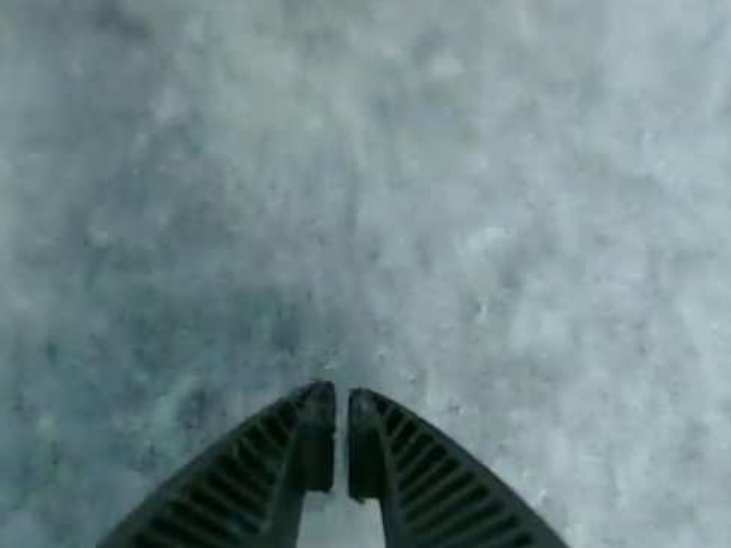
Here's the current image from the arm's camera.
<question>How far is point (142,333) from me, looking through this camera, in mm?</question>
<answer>About 141 mm.</answer>
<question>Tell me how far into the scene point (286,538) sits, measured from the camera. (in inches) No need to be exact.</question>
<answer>4 in or so.</answer>
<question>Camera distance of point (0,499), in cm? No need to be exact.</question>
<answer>The camera is 13 cm from point (0,499).</answer>
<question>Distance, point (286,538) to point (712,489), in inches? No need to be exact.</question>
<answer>I get 4 in.</answer>
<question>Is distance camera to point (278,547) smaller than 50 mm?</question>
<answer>No.</answer>
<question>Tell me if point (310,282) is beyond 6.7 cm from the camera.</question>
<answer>Yes.</answer>
